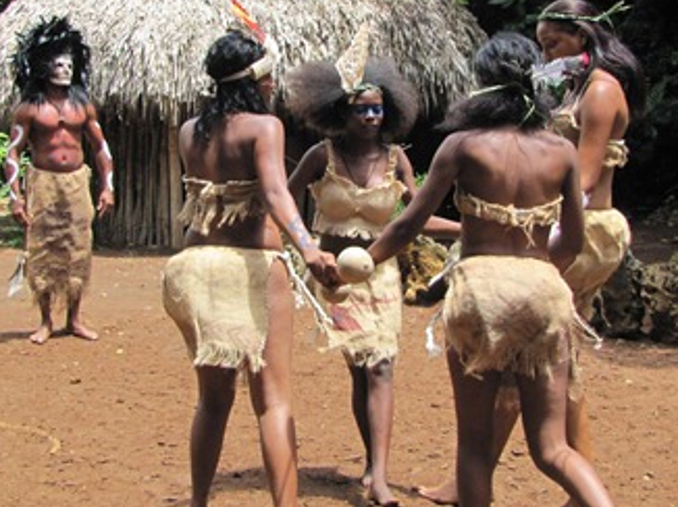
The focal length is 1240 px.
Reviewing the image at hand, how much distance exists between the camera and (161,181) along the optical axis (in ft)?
38.9

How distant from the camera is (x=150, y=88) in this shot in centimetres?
1067

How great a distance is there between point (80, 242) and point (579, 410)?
3834mm

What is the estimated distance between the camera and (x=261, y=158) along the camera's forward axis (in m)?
3.64

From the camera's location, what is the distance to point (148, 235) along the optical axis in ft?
39.0

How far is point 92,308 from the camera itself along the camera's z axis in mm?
8458

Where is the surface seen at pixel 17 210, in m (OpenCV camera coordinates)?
(-1.80, -0.24, 6.94)

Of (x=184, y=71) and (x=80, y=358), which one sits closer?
(x=80, y=358)

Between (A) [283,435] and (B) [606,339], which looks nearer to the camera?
(A) [283,435]

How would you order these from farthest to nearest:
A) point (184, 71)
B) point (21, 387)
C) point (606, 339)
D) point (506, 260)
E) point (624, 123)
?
point (184, 71), point (606, 339), point (21, 387), point (624, 123), point (506, 260)

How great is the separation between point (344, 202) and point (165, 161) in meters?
7.61

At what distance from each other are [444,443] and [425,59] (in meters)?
7.21

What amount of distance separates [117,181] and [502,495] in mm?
8157

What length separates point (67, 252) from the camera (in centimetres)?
702

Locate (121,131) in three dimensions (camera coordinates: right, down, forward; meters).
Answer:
(-2.11, -1.18, 11.95)

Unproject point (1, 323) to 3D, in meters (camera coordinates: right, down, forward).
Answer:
(-2.15, 0.44, 7.90)

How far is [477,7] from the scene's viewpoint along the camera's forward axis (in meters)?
14.4

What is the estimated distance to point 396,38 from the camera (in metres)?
11.7

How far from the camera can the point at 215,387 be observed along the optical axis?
3730mm

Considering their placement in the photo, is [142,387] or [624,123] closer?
[624,123]

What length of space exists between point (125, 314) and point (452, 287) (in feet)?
16.6

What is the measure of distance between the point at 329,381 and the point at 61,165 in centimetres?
213

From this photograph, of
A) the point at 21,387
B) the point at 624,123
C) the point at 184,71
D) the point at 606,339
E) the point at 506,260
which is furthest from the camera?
the point at 184,71
